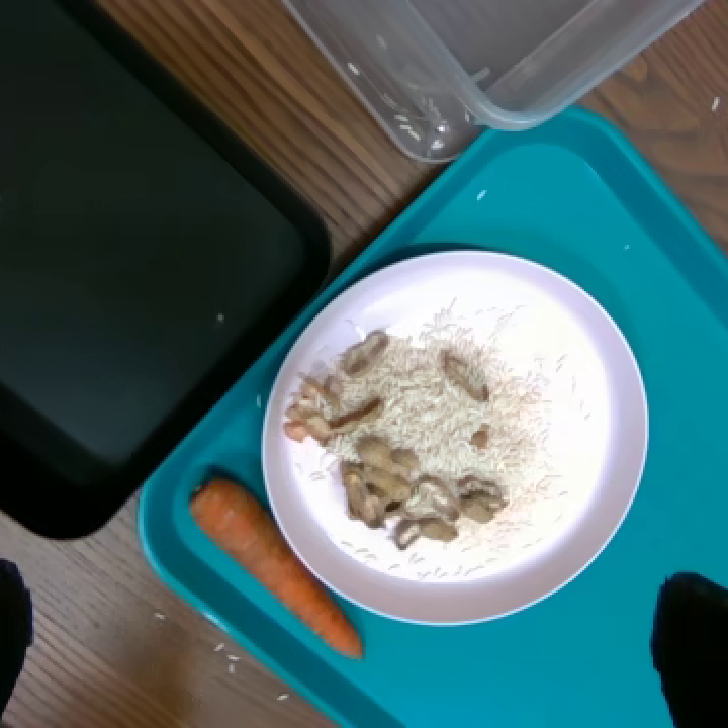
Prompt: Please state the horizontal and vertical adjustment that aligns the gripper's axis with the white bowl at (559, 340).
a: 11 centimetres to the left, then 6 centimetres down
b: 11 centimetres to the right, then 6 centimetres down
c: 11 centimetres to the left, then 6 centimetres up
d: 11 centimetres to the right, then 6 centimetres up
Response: b

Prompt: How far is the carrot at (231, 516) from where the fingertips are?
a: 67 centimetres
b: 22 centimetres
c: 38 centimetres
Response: b

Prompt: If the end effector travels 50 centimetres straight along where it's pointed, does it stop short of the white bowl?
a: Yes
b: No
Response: b

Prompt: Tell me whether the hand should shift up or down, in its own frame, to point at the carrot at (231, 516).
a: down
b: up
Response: a

